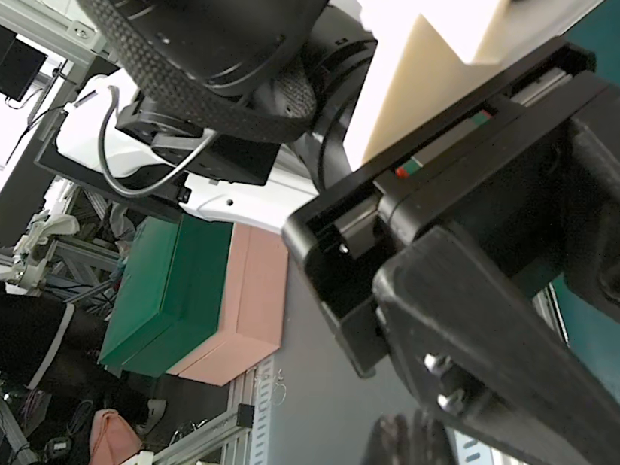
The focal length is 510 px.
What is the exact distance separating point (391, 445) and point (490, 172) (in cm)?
5.5

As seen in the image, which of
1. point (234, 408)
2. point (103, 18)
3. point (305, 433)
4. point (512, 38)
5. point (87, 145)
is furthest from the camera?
point (234, 408)

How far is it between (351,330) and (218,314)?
644 mm

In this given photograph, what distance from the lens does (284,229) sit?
12.0 centimetres

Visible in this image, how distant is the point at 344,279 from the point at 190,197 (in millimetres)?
304

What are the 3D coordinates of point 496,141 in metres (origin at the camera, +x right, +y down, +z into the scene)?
(0.043, -0.020, 0.110)

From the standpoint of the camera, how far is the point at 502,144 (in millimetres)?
109

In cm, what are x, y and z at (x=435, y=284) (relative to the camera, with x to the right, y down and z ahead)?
(2.6, 0.9, 10.0)

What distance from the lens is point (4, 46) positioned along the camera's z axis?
2.318ft

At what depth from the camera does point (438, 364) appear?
110mm

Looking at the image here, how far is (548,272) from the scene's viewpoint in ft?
0.460

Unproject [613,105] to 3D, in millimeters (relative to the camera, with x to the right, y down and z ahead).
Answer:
(70, -27, 105)

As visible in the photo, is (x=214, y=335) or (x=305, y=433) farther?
(x=214, y=335)

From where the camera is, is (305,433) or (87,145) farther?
(305,433)

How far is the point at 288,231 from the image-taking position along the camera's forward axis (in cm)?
11.9

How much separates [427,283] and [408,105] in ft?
0.118

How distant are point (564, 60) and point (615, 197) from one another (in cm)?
4.5

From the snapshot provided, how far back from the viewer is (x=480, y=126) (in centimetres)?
11.5

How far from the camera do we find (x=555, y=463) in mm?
104

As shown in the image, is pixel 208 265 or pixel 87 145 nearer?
pixel 87 145

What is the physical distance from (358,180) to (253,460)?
71.3cm

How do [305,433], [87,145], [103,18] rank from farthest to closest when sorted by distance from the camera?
1. [305,433]
2. [87,145]
3. [103,18]

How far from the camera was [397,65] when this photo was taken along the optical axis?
91 millimetres
